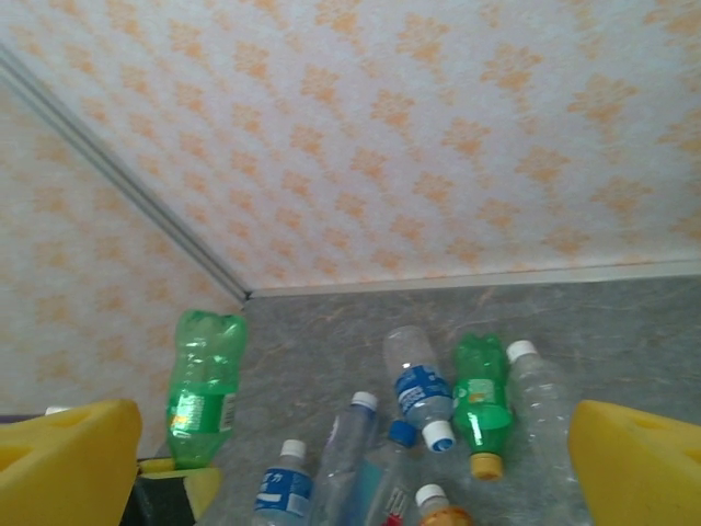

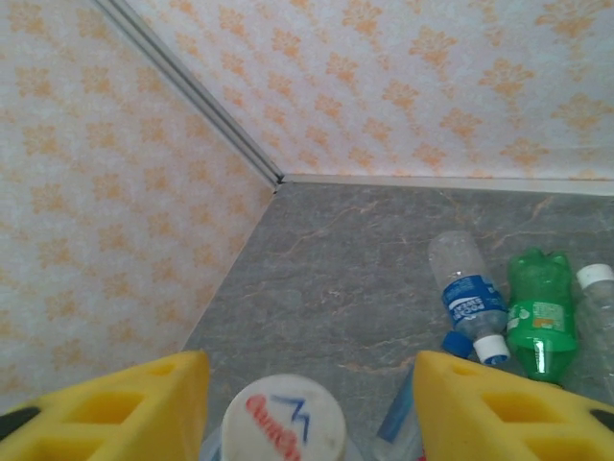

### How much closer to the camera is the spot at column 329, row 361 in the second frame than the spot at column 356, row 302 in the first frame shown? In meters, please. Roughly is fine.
0.22 meters

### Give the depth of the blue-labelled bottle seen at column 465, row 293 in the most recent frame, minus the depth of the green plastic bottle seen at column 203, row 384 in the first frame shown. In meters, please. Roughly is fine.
0.06 meters

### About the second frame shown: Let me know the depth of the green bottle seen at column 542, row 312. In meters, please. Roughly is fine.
0.37 meters

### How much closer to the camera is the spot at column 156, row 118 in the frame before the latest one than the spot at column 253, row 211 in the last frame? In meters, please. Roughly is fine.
0.24 meters

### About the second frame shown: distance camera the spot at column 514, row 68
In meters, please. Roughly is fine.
0.42 meters

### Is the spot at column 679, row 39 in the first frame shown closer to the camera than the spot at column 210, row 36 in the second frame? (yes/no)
yes

